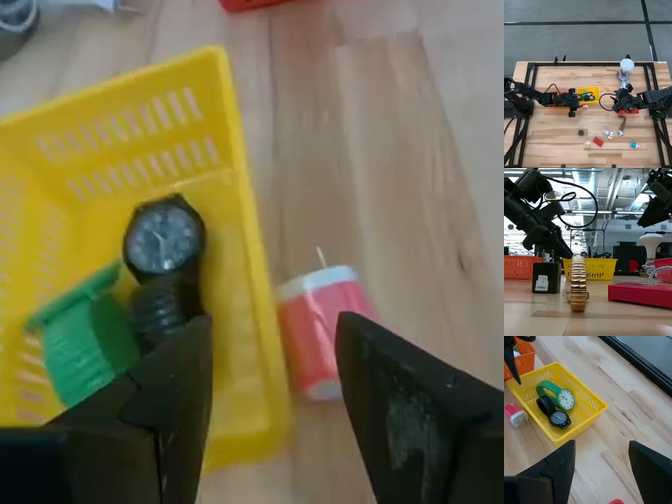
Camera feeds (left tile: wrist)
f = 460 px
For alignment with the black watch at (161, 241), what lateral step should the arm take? left: 4.2 cm
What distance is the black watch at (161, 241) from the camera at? approx. 18.6 cm
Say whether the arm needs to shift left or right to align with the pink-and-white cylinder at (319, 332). right
